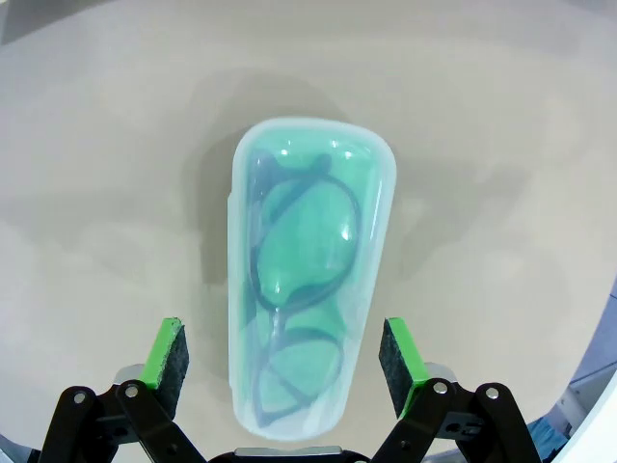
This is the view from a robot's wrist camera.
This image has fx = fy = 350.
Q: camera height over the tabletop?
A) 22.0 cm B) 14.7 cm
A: B
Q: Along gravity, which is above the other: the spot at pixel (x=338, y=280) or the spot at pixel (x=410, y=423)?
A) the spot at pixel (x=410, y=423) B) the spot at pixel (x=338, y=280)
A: A
